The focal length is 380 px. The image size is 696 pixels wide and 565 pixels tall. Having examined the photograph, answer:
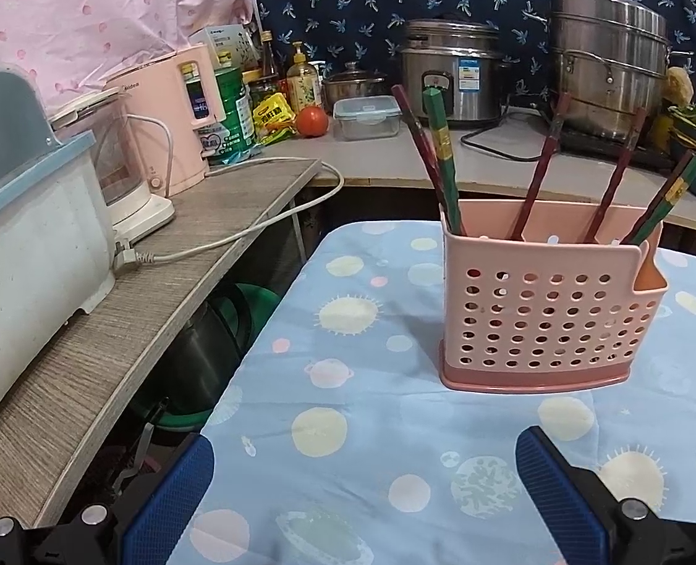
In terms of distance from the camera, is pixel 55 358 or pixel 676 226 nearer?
pixel 55 358

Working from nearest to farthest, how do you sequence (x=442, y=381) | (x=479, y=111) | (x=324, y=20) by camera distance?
(x=442, y=381)
(x=479, y=111)
(x=324, y=20)

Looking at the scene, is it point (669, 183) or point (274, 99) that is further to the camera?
point (274, 99)

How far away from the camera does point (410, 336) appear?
36.2 cm

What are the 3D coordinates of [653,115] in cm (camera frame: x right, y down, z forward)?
(64.3, -38.5, 56.1)

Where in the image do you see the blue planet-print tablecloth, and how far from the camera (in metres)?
[361,477], 0.252 metres

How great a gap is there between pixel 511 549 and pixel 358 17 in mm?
1228

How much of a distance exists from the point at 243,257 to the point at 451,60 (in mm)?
603

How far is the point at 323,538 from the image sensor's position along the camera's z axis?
0.711 ft

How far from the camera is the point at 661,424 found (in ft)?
0.742

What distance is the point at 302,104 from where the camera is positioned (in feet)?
3.073

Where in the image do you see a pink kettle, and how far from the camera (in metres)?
(176,119), 0.553 metres

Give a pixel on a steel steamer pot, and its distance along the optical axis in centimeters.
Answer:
(609,76), 52.3 centimeters

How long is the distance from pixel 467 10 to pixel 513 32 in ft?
0.461

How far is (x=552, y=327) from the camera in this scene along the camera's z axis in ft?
0.812

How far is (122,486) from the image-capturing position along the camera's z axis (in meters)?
0.470

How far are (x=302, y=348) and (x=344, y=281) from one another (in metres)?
0.112

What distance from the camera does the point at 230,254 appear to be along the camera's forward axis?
1.360 ft

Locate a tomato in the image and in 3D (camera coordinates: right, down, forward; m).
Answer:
[312, 121], at (-0.083, -0.373, 0.819)

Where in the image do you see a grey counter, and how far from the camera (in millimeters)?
(71, 354), 305 millimeters

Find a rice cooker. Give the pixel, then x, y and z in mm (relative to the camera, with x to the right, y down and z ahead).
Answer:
(448, 82), at (210, -439, 723)

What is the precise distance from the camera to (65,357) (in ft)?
0.992

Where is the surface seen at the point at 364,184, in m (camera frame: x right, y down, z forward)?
(0.026, -0.161, 0.613)
